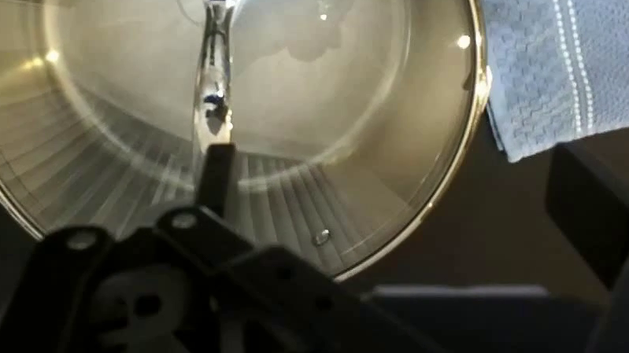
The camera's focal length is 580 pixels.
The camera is fifteen inches above the table.
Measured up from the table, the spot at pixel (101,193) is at two inches.
